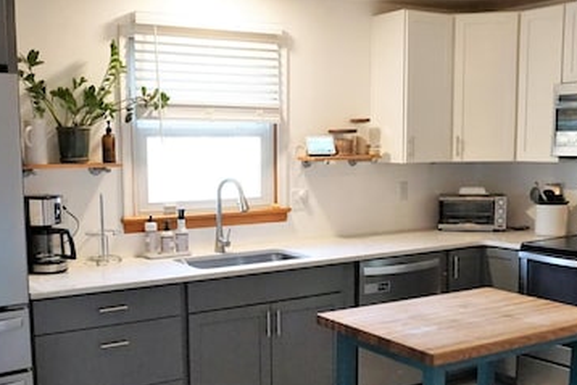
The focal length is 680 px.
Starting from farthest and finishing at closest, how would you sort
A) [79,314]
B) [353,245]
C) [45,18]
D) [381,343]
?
1. [353,245]
2. [45,18]
3. [79,314]
4. [381,343]

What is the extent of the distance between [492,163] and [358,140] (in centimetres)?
118

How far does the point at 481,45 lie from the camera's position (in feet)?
14.1

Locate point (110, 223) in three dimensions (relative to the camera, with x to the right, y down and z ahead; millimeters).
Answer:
(-925, 160, 3509)

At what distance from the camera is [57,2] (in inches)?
132

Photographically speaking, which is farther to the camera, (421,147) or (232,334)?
(421,147)

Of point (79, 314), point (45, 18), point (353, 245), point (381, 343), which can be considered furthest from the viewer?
point (353, 245)

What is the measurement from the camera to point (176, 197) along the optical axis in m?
3.75

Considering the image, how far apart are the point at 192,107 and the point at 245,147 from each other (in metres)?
0.45

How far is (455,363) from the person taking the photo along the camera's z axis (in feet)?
6.82

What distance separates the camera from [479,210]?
4.50 metres

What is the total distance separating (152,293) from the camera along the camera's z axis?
9.83ft

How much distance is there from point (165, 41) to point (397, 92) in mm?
1454

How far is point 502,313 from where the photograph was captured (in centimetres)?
252

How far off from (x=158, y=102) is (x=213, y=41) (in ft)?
1.65

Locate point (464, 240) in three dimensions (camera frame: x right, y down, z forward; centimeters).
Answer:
(105, 29, 411)

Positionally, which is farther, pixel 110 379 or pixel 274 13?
pixel 274 13

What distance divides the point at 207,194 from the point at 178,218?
29 centimetres

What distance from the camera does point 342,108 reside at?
4.32m

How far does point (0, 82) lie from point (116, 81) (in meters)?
1.06

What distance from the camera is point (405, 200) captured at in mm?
4621

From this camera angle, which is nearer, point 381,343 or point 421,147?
point 381,343

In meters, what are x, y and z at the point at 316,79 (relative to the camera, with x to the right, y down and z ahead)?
(0.17, -0.68, 4.20)
